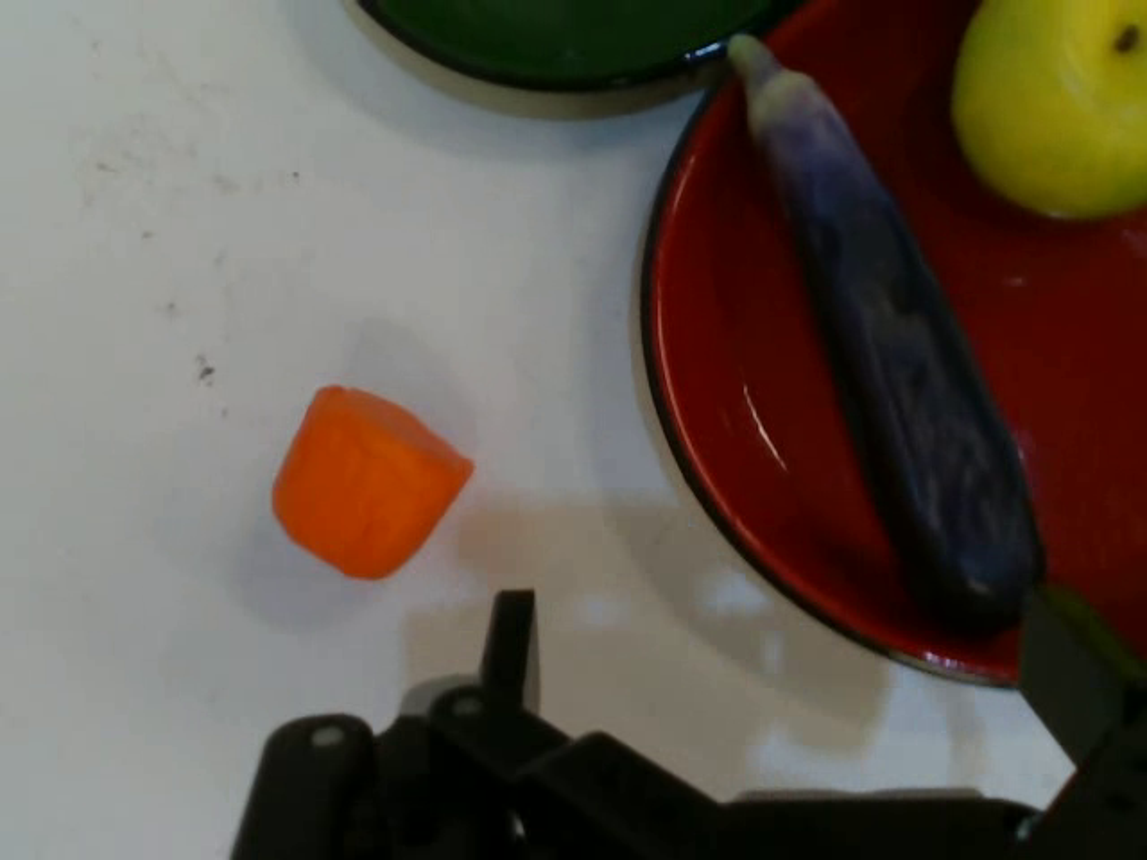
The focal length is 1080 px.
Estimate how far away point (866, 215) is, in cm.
34.4
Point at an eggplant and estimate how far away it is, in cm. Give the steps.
Position in the image: (889, 350)
Endpoints: (803, 74), (1000, 630)
Size in the image = √((1000 − 803)² + (630 − 74)²) = 590 px
Actual size ≈ 18.4 cm
Distance = focal length × actual size ÷ size in the image = 1080 × 18.4 ÷ 590 = 33.7 cm
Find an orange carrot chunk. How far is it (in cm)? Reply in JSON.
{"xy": [366, 482], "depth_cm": 35.1}
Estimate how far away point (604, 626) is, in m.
0.386
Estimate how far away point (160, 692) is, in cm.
40.9
